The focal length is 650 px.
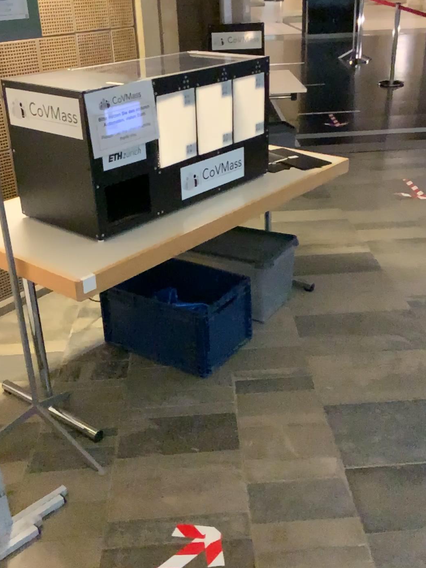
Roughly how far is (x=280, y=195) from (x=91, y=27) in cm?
154

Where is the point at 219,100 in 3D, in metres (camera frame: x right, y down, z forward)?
(0.03, -0.73, 2.56)

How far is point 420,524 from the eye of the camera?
2.01 metres

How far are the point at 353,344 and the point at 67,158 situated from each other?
154 centimetres

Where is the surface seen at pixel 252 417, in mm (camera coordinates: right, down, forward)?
(155, 515, 2534)

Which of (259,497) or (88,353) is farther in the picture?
(88,353)

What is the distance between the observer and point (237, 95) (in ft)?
8.64

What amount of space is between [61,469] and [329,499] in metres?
0.92

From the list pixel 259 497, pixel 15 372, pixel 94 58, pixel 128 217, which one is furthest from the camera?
pixel 94 58

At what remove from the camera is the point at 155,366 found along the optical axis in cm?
289

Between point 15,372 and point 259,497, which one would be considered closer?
point 259,497

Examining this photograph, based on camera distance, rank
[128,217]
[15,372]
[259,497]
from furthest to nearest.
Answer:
[15,372] → [128,217] → [259,497]

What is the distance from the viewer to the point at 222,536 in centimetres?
201

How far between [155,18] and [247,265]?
167cm

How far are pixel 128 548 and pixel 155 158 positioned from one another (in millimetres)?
1304

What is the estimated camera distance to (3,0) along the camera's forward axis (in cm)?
184

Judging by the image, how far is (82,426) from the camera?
8.21ft

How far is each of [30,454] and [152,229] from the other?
2.99ft

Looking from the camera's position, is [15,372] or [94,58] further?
[94,58]

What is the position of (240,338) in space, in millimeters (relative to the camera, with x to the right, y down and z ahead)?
(128, 249, 2979)

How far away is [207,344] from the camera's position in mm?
2749

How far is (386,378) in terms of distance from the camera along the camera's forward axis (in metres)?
2.70

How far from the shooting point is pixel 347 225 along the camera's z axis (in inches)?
169
